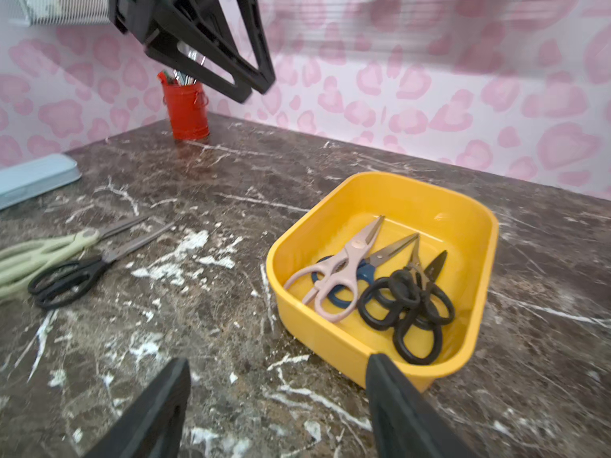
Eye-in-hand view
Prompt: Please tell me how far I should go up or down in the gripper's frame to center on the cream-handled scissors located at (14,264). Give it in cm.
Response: 10.0 cm down

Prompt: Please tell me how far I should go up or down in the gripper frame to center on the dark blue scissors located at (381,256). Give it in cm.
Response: 9.2 cm down

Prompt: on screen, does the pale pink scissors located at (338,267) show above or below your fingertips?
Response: above

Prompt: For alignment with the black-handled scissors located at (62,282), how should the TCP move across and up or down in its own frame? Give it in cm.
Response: 23.4 cm left / 10.2 cm down

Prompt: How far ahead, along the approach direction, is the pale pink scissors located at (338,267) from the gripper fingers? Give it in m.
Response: 0.182 m

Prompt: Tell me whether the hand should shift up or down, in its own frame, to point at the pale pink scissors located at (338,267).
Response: down

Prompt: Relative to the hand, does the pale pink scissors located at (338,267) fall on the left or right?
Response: right

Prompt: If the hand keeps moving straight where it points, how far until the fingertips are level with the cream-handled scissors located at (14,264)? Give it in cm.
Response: 19.8 cm

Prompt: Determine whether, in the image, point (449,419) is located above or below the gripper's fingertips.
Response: below

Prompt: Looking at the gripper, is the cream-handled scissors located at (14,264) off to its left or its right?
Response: left

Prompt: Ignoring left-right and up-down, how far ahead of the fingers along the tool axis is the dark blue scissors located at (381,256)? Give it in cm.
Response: 20.8 cm

